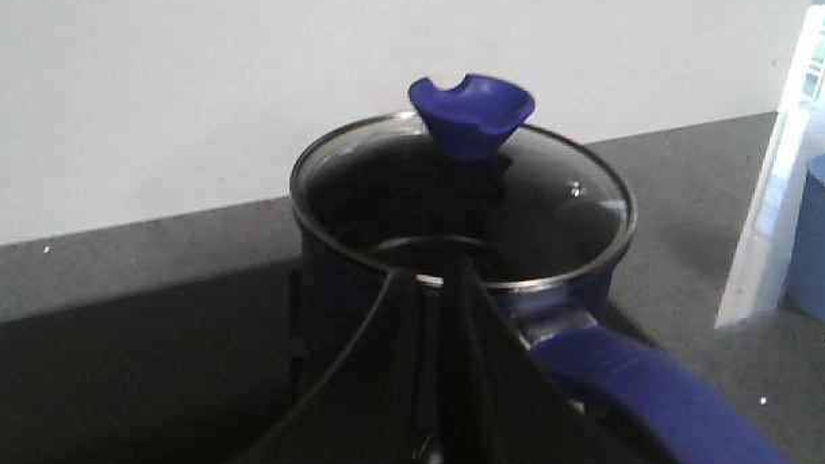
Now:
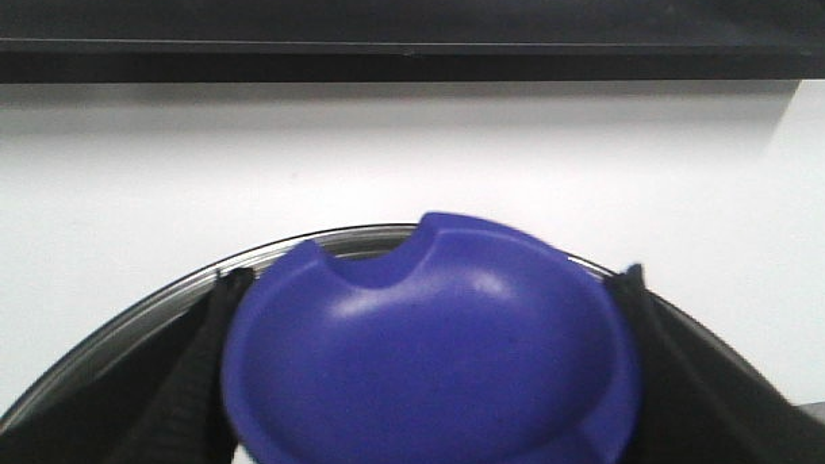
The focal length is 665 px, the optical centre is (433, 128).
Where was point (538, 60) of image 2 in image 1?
out of view
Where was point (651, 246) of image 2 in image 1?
[442, 5]
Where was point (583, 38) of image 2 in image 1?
out of view
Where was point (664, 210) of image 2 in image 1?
out of view
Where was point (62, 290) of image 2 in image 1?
out of view
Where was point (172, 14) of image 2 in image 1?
out of view
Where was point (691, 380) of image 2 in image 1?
on the gripper
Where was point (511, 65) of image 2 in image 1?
out of view
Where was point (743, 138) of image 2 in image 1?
out of view
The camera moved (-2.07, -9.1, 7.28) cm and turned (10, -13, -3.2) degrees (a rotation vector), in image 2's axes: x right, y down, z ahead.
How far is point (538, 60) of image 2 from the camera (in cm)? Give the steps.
Match in image 1: out of view, so can't triangulate
Depth ~ 38.0 cm
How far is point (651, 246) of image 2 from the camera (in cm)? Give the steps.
Match in image 1: (442, 5)
Lens distortion: small
Corrected for the turn = (442, 5) rotated by (-10, 13, 3.2) degrees = (599, 126)
Parallax in y = 126 - 246 = -120 px
Pixels from centre = 126 - 128 = -2 px
Depth = (focal length * move down - pixels from centre * move ahead) / parallax = (665 * (-9.1) - (-2) * 7.28) / (-120) = (-6051.5 - (-14.56)) / (-120) = -6036.94 / (-120) = 50.3 cm
